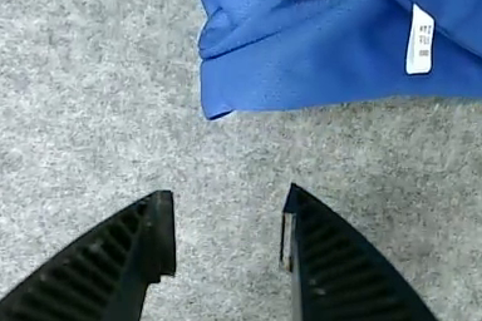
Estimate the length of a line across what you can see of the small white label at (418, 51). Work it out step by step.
Real span ≈ 2.2 cm
Edges: (417, 74), (422, 10)
Span in the image = √((422 − 417)² + (74 − 10)²) = 64 px
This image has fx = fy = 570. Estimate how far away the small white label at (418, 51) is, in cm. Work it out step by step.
Distance = focal length × real span ÷ span in the image = 570 × 2.2 ÷ 64 = 19.6 cm
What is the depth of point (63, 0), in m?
0.199
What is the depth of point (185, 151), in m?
0.220
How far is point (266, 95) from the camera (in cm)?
18.7
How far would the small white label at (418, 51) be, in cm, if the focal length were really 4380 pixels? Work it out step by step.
Distance = focal length × real span ÷ span in the image = 4380 × 2.2 ÷ 64 = 150.6 cm
